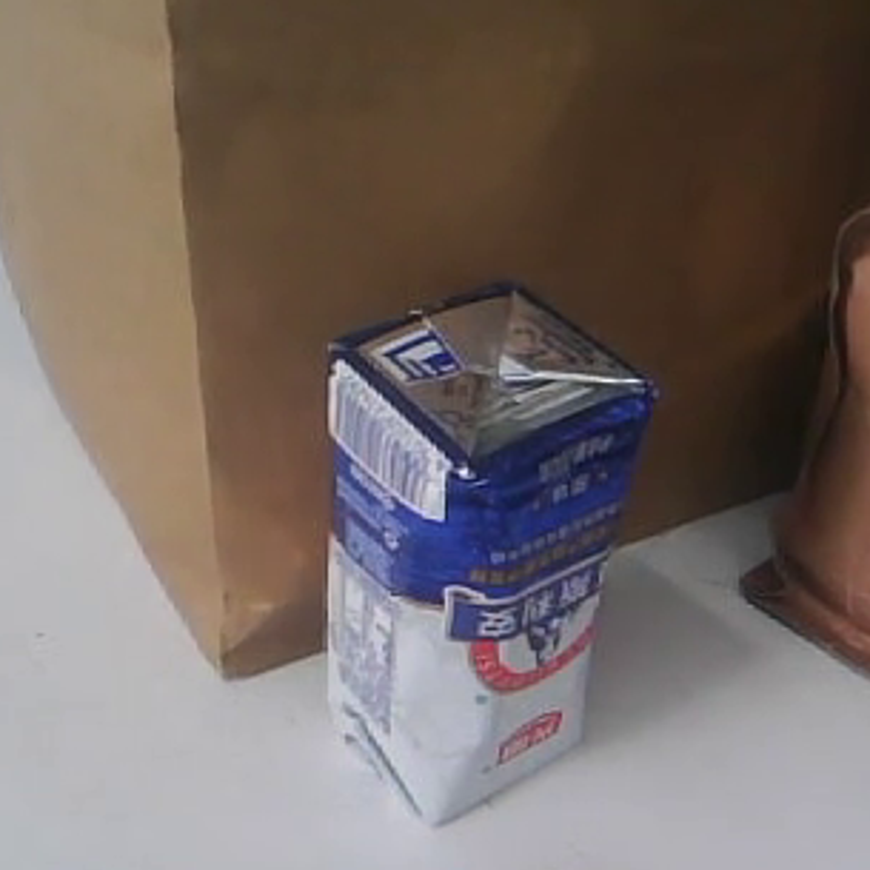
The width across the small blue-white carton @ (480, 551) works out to fifty-four millimetres.
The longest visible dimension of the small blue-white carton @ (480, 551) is one hundred eight millimetres.
